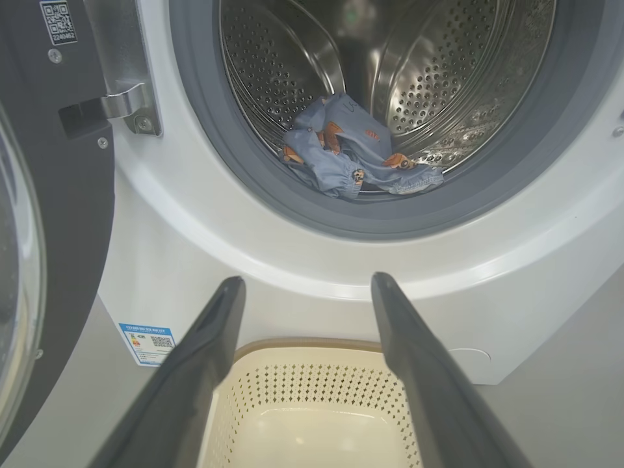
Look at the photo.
As far as I can tell, the surface at 252,231 is 13 in from the camera.
The steel drum at pixel 454,64 appears at a camera distance of 21 in.
distance from the surface at 62,305 to the steel drum at pixel 454,64 is roughly 24 in
The surface at 325,332 is farther from the camera than the surface at 62,305 by 8 in.
